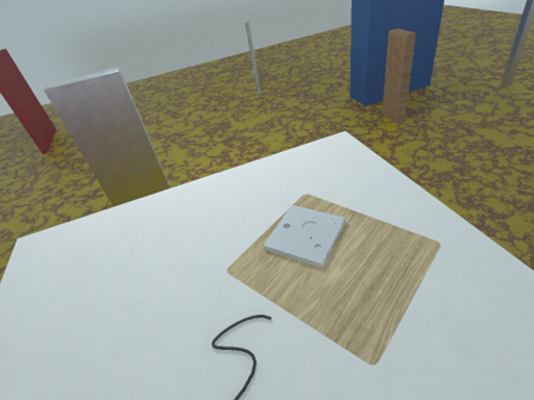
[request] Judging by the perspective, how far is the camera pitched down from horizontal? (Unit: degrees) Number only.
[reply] 39
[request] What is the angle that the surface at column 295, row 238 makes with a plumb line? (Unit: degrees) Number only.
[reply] 90
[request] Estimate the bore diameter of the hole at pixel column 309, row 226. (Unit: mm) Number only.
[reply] 42
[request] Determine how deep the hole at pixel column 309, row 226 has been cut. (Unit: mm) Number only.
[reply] 4
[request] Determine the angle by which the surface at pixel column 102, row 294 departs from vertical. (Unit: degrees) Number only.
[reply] 90
